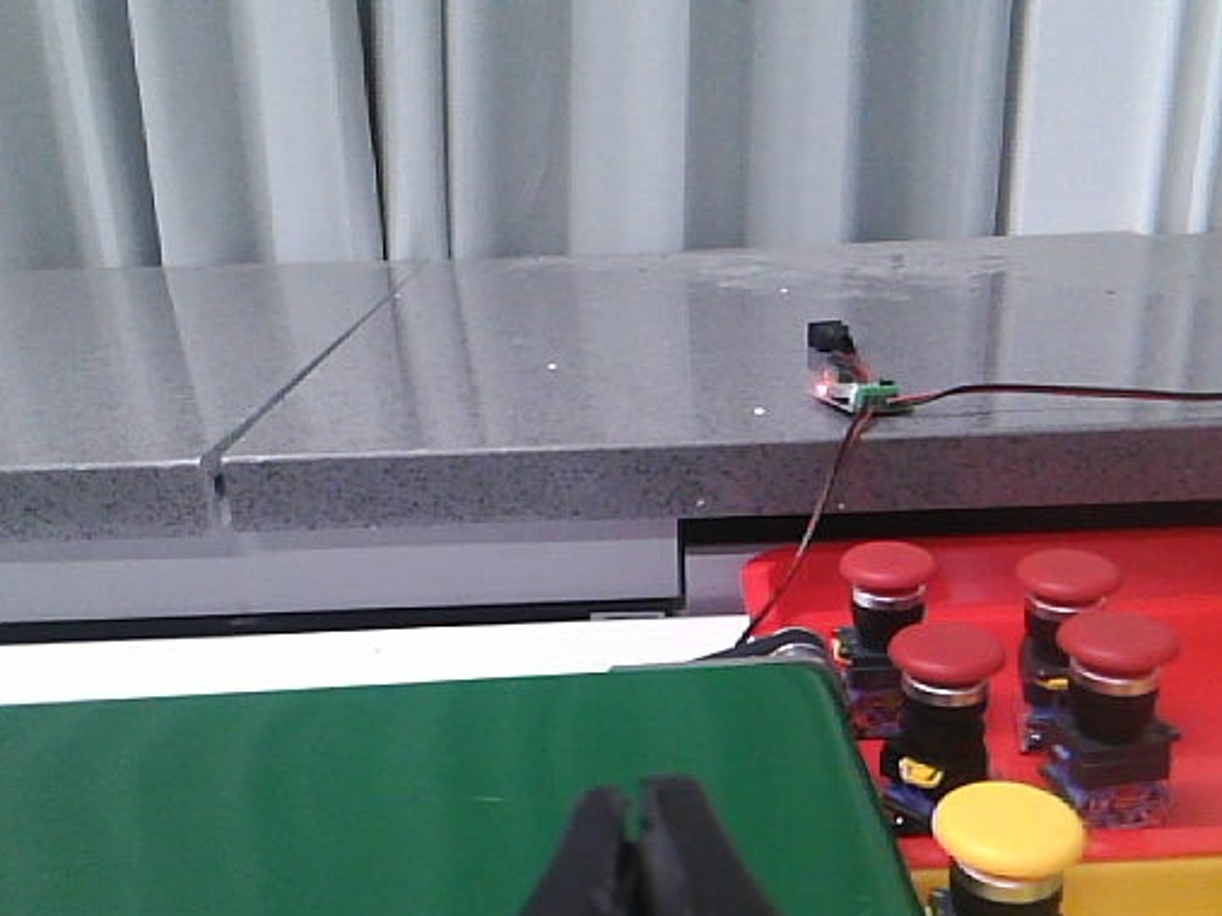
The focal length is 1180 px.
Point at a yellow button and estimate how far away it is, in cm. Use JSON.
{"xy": [1006, 830], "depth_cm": 30.8}
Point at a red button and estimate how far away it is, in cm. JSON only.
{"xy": [936, 652], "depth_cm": 39.8}
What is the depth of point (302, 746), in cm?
37.7
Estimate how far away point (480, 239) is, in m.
1.181
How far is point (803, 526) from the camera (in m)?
0.598
